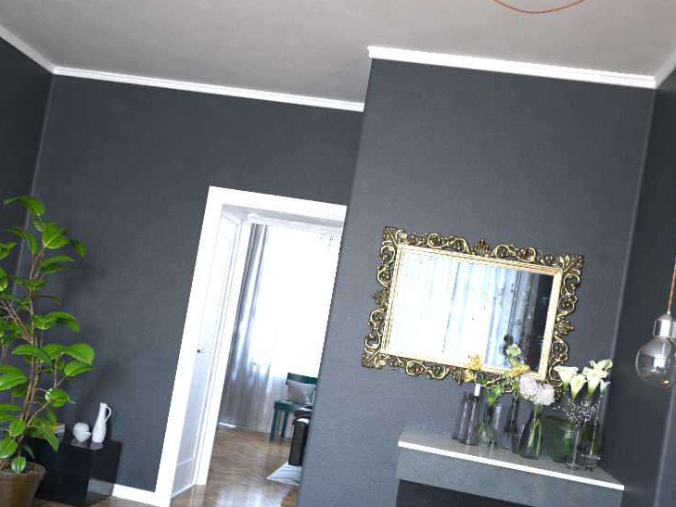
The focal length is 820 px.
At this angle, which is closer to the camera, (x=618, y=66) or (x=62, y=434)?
(x=618, y=66)

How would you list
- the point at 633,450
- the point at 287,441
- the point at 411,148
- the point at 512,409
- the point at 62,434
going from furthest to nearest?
1. the point at 287,441
2. the point at 62,434
3. the point at 411,148
4. the point at 512,409
5. the point at 633,450

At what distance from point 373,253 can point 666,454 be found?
6.11 ft

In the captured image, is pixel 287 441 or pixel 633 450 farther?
pixel 287 441

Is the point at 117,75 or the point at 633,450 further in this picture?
the point at 117,75

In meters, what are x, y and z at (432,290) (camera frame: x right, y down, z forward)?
(0.50, 0.20, 4.44)

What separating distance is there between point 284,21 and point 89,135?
2.23 meters

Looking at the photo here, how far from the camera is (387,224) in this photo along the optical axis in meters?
4.52

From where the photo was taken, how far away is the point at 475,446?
4.15 meters

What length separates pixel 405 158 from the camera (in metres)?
4.55

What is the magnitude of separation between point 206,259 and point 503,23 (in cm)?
269

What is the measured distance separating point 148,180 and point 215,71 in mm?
947

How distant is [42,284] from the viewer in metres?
4.77

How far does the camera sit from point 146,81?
5.98 metres

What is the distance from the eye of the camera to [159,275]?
5.82 m

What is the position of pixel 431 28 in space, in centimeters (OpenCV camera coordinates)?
(47, -113, 421)

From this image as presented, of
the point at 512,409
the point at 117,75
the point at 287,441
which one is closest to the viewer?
the point at 512,409

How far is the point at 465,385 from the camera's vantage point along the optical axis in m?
4.38

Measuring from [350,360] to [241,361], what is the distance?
601 cm

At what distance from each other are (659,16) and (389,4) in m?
1.19

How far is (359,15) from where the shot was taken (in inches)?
165

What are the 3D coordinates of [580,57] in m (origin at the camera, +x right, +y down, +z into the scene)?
(1.23, -0.99, 4.31)

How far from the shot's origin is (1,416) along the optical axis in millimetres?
4605
